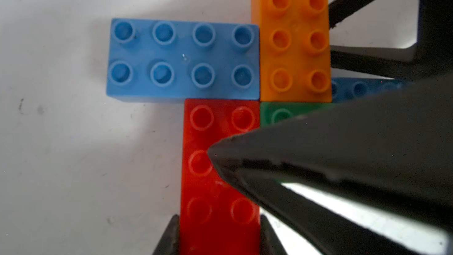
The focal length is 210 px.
If the blue brick near <183, 60> stays put and the orange brick near <295, 28> is nudged so they separate, which way is the orange brick near <295, 28> nudged, right or left, as the camera sees it? Format: JSON
Answer:
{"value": "right"}
If the robot pushed the orange brick near <295, 28> sideways toward the blue brick near <183, 60>, would it push to the left or right, as seen by the camera? Format: JSON
Answer:
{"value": "left"}
